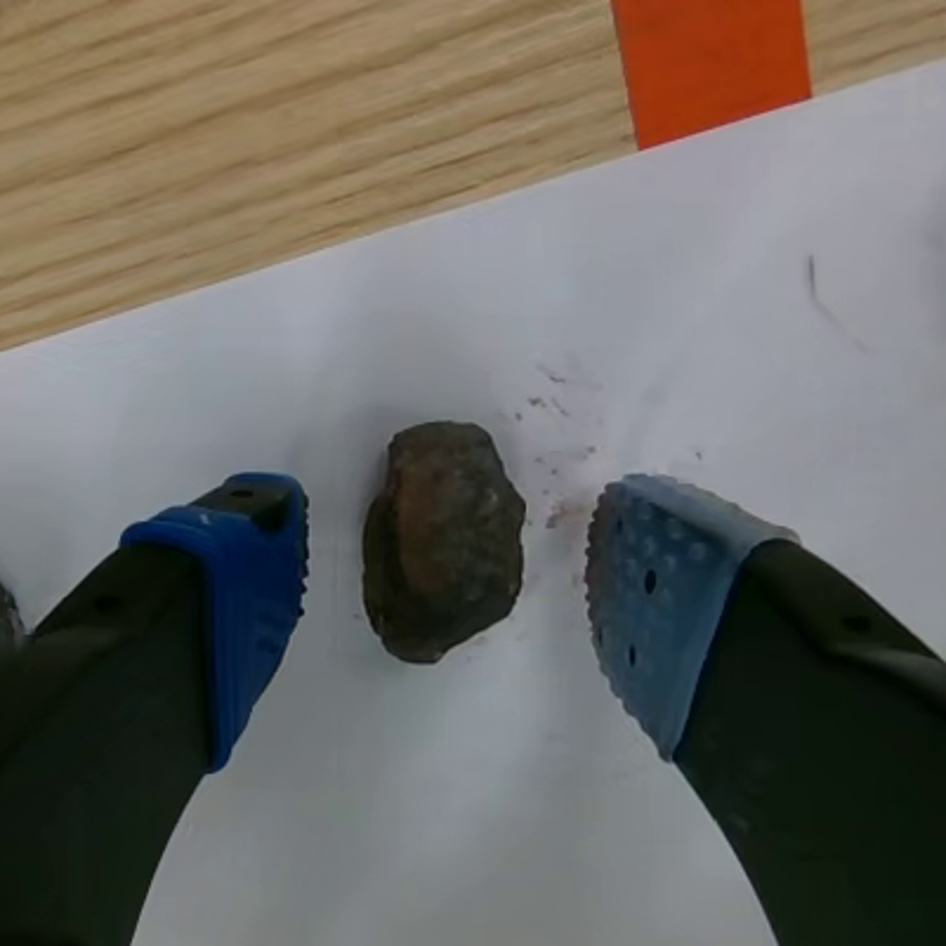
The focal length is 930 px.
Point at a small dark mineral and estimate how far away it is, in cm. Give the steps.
Pixel: (444, 517)
Edge pixels: (444, 423), (444, 652)
Span in the image = 652 - 423 = 229 px
Actual span ~ 2.7 cm
Distance = focal length * actual span / span in the image = 930 * 2.7 / 229 = 11.0 cm
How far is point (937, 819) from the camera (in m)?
0.075
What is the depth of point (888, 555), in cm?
12.4
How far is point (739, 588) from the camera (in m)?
0.100
